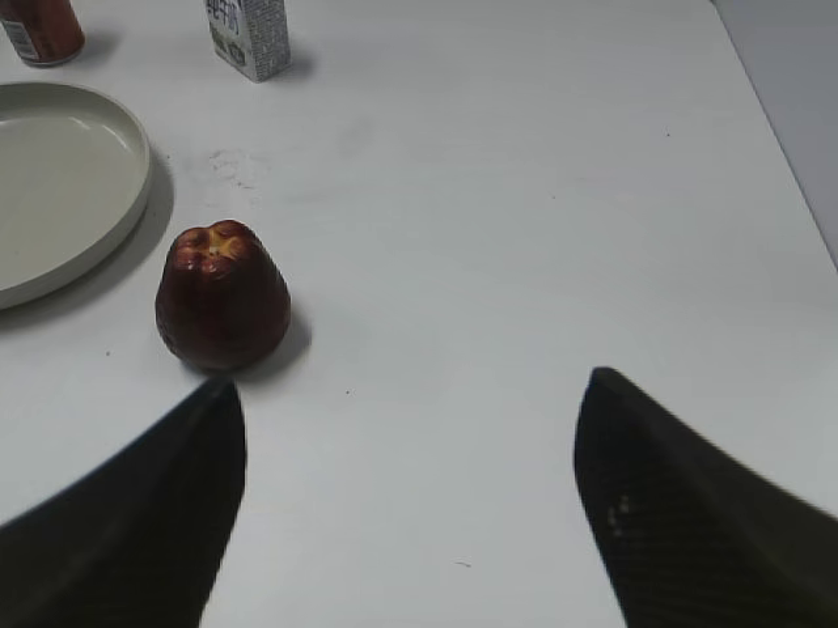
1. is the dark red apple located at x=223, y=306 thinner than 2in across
No.
